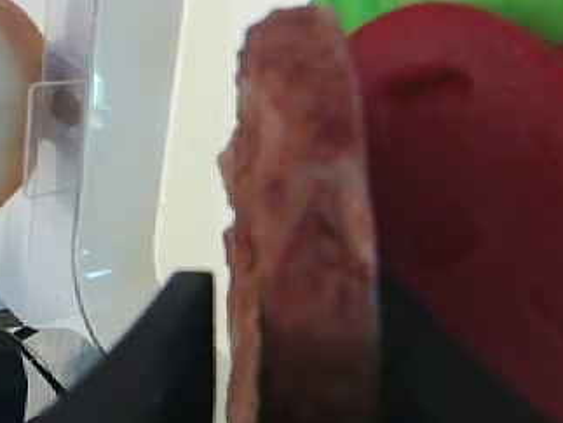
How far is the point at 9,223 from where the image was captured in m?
0.391

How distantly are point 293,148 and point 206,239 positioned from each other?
17.4cm

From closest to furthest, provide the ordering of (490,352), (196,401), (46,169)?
1. (196,401)
2. (490,352)
3. (46,169)

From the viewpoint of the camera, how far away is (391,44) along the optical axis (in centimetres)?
15.2

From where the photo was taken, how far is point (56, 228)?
29.7cm

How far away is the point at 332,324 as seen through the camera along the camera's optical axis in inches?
3.85

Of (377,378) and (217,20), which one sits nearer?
(377,378)

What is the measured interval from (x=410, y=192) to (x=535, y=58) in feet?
0.118

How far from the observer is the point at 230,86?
0.813ft

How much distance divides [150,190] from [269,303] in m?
0.193

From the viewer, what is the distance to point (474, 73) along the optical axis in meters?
0.140

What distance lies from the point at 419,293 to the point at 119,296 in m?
0.159

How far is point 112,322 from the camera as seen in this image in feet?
0.956

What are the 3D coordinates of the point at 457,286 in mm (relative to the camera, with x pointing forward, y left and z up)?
(151, -31, -13)

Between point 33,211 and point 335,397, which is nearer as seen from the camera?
point 335,397

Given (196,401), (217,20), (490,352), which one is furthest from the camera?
(217,20)

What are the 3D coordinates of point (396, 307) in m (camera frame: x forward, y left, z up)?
(0.106, -0.014, -0.012)

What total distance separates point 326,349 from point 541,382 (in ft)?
0.189

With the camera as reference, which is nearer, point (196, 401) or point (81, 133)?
point (196, 401)

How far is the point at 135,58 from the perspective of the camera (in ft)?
0.855

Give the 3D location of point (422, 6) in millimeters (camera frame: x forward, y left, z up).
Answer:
(147, -25, 36)

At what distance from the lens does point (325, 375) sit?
9.8 centimetres
